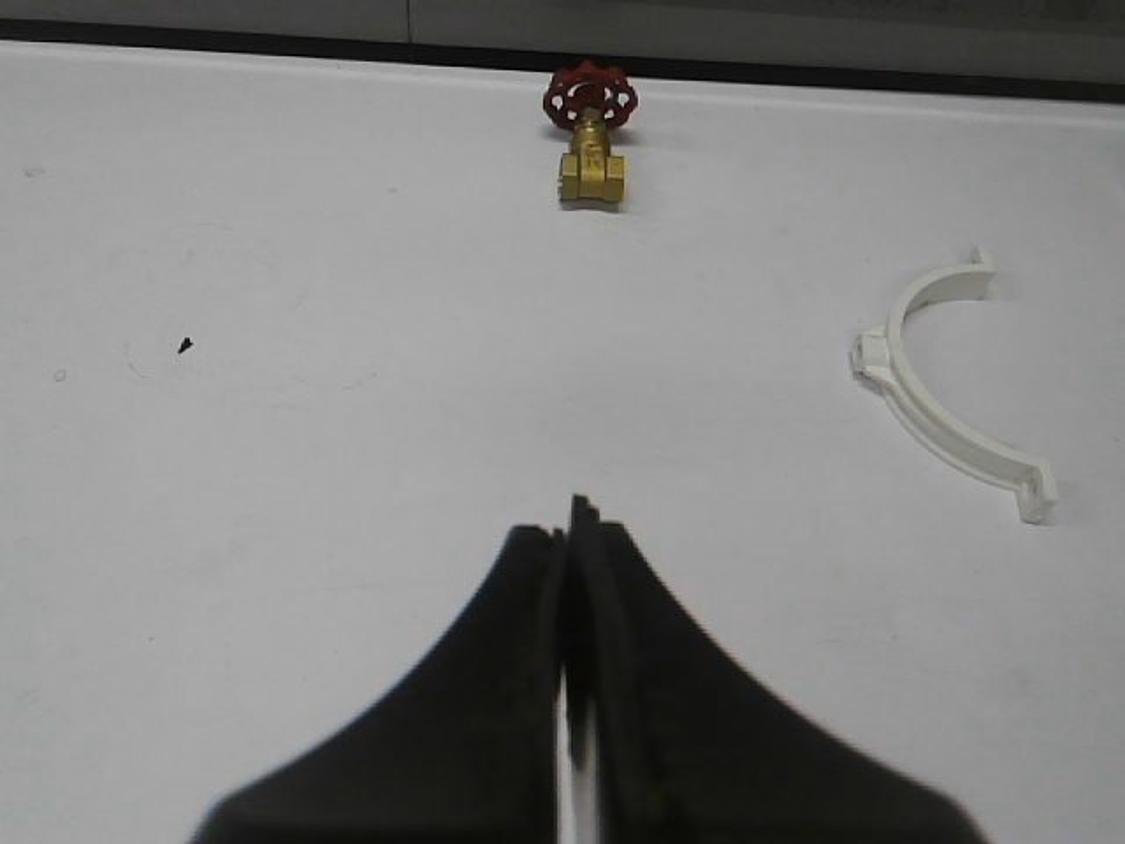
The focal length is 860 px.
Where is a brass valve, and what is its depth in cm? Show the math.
Location: (591, 97)
Endpoints: (586, 196), (592, 61)
Apparent span = √((592 - 586)² + (196 - 61)²) = 135 px
Real span ≈ 7.5 cm
Distance from the camera = focal length × real span / apparent span = 860 × 7.5 / 135 = 47.8 cm
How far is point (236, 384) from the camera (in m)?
0.381
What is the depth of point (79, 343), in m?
0.388
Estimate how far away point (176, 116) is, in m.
0.488
